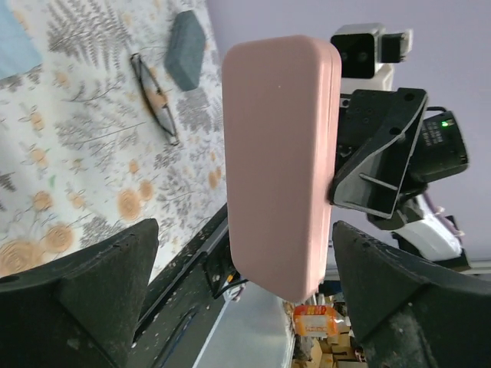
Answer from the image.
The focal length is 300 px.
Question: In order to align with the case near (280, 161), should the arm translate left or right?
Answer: I'd say right.

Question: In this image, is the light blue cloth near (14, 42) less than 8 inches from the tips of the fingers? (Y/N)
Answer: N

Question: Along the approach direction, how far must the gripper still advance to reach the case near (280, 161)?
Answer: 4.3 centimeters from the fingertips.

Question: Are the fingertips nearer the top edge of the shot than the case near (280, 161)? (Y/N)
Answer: N.

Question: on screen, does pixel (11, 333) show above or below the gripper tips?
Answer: In the photo, pixel (11, 333) is below the gripper tips.

